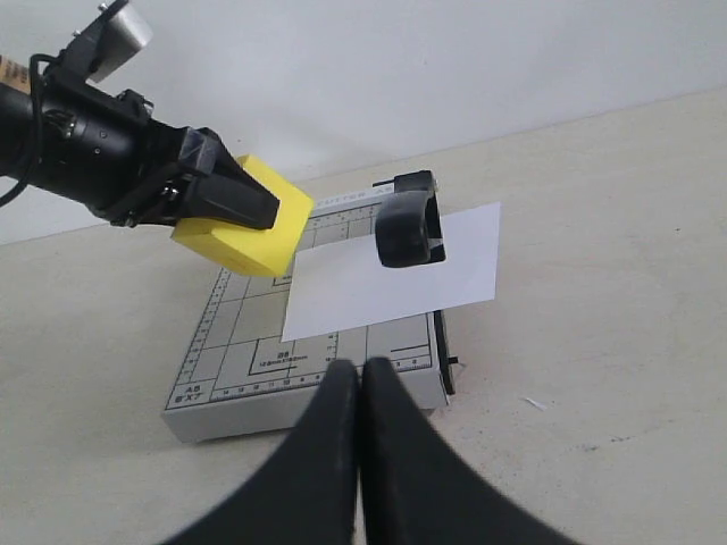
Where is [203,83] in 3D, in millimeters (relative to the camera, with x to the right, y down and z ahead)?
(-168, -176, 600)

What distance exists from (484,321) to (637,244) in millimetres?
133

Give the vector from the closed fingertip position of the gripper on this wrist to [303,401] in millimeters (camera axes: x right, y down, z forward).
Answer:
(-35, 63, 225)

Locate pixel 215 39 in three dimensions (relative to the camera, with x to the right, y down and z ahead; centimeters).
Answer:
(-14.8, -21.2, 57.0)

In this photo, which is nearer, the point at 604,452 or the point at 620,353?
the point at 604,452

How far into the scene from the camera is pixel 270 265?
1.169 feet

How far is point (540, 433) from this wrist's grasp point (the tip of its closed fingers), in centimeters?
23.4

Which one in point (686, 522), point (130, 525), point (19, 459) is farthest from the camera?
point (19, 459)

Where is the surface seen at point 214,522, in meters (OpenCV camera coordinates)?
(-0.016, 0.030, 0.063)

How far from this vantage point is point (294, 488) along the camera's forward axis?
0.071 metres

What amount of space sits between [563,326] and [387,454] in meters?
0.326

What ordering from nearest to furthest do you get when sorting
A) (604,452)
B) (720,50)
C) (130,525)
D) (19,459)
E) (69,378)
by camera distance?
(604,452)
(130,525)
(19,459)
(69,378)
(720,50)

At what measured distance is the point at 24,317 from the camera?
590 millimetres

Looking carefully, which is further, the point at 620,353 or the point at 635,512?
the point at 620,353

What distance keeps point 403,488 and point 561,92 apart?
1.935 ft

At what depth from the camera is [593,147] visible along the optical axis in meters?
0.559

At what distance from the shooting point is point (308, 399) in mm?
345

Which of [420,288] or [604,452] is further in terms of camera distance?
[420,288]

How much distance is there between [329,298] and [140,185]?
6.00 inches

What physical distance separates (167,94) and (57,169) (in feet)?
1.111

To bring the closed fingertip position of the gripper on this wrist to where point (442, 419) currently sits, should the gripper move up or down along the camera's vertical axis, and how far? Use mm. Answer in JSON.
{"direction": "down", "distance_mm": 73}

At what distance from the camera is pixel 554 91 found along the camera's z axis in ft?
1.934

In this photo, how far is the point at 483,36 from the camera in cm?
55.7

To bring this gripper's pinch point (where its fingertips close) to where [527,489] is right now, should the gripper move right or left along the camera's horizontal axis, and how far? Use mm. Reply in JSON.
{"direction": "right", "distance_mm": 87}

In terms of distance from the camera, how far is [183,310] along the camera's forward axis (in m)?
0.518

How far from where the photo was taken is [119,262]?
633 millimetres
